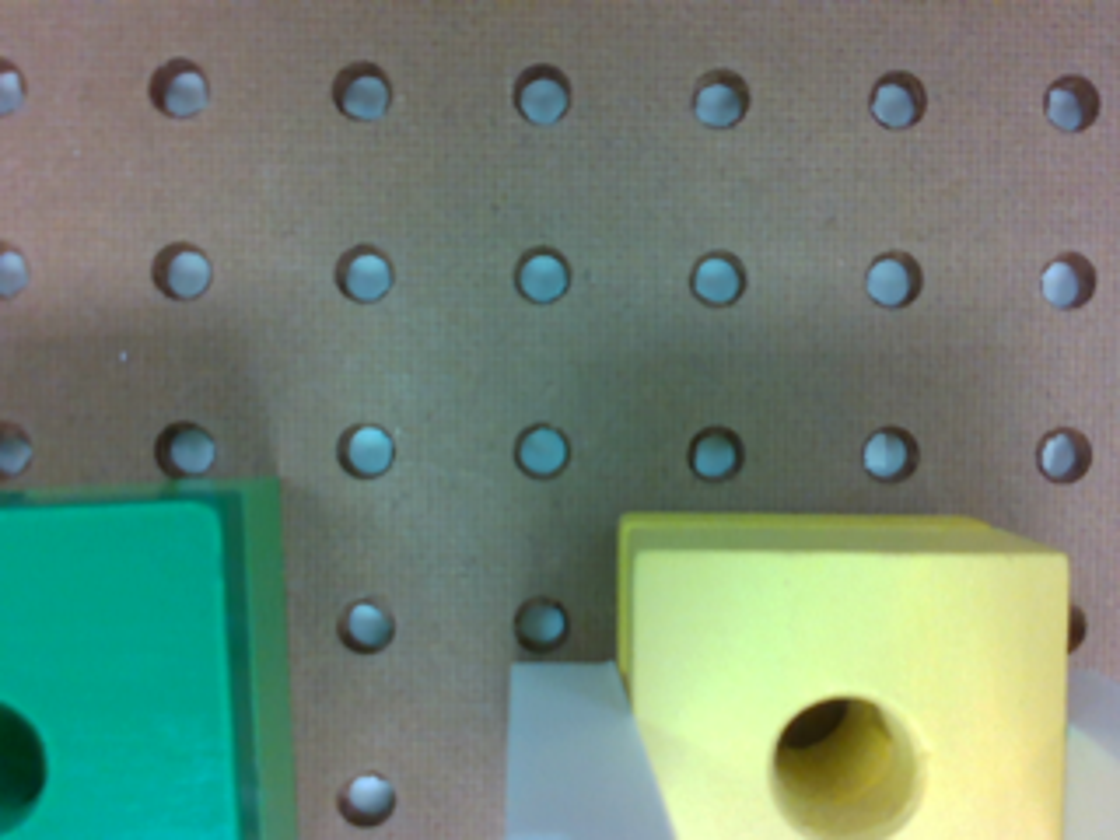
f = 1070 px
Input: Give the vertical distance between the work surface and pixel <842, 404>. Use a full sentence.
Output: Measured up from the work surface, pixel <842, 404> is at 0 cm.
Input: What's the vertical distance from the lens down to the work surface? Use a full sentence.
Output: The lens's height over the work surface is 16 cm.
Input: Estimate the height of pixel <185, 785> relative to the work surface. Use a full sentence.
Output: Measured up from the work surface, pixel <185, 785> is at 3 cm.
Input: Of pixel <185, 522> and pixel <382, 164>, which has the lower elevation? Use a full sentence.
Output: Of pixel <185, 522> and pixel <382, 164>, pixel <382, 164> is lower.
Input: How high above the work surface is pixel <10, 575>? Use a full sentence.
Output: Pixel <10, 575> is 3 cm above the work surface.
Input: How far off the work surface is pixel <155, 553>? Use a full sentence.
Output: Pixel <155, 553> is 3 cm above the work surface.
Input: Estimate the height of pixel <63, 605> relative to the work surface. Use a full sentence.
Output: Relative to the work surface, the height of pixel <63, 605> is 3 cm.
